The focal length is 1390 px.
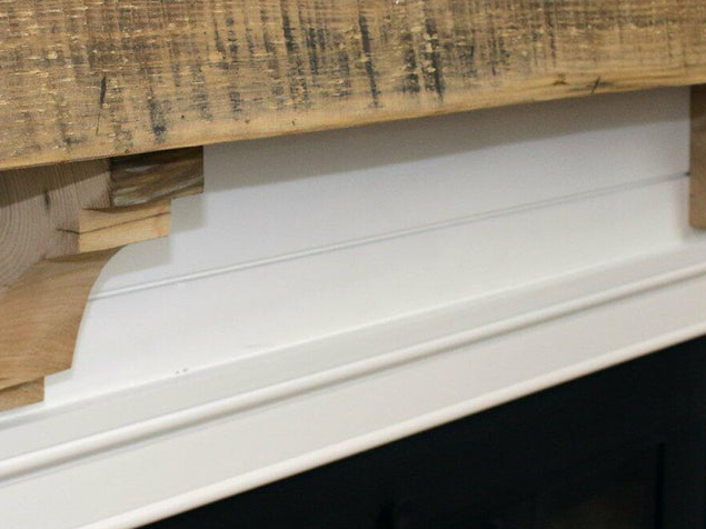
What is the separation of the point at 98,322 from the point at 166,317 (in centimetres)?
6

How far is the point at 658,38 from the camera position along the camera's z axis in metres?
0.92

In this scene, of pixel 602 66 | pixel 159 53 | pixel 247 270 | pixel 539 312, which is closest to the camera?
pixel 159 53

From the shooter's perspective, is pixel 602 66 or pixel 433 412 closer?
pixel 602 66

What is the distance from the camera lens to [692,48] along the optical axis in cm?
94

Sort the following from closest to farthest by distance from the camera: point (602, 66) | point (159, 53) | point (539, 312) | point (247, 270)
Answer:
1. point (159, 53)
2. point (602, 66)
3. point (247, 270)
4. point (539, 312)

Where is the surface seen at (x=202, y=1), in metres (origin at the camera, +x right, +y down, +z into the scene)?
(-0.07, -0.13, 0.67)

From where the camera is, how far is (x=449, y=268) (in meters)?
1.21

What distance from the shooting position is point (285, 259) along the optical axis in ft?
3.51

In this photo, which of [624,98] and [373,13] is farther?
[624,98]

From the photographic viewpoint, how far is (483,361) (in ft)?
4.09

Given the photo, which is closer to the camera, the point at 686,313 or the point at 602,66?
the point at 602,66

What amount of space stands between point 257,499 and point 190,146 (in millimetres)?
500

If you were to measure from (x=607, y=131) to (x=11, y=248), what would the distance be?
0.69 metres

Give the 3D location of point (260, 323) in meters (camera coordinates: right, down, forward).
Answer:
(-0.07, 0.05, 1.06)

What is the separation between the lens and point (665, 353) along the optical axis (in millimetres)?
1492

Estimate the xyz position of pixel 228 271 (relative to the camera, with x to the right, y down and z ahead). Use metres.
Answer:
(-0.09, 0.01, 1.03)

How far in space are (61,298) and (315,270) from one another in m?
0.28

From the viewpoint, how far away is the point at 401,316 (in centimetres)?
117

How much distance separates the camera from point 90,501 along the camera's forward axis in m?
0.96

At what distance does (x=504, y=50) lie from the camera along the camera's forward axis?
0.81 meters

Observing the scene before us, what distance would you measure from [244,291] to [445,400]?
25 centimetres

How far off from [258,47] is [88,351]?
338mm
